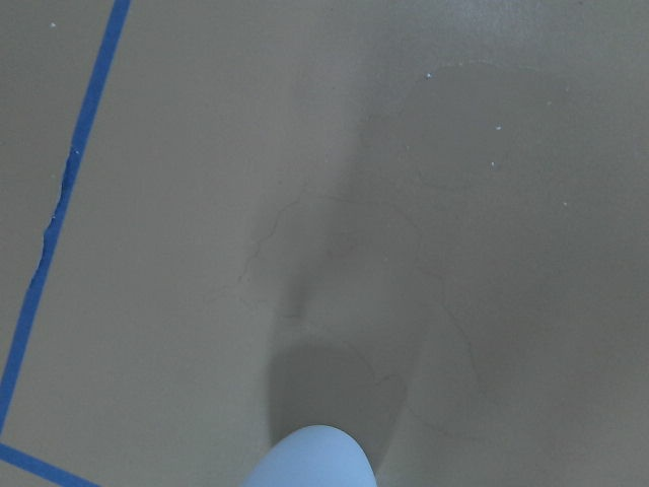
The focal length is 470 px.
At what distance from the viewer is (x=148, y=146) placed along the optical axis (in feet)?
0.879

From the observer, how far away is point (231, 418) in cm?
26.9

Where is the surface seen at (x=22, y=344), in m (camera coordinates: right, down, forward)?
(-0.183, 0.062, 0.282)

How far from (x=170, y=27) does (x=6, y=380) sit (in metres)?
0.233

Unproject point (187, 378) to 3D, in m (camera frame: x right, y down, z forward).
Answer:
(-0.080, 0.080, 0.271)

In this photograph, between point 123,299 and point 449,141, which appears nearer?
point 449,141

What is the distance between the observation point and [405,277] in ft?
0.833

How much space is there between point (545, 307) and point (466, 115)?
0.358 feet

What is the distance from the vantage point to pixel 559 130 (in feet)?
0.789

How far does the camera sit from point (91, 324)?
0.910 ft

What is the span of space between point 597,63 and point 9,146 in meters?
0.331

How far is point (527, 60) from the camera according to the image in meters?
0.241

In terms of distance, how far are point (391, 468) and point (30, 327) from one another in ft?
0.748

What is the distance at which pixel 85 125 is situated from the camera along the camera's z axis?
27.1cm

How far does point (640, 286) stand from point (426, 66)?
159mm

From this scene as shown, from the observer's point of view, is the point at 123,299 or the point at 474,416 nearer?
the point at 474,416

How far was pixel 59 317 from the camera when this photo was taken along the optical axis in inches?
11.00

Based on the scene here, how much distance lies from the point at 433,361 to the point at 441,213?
80 millimetres

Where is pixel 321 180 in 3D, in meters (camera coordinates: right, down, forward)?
(-0.002, -0.034, 0.257)

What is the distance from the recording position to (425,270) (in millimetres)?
252
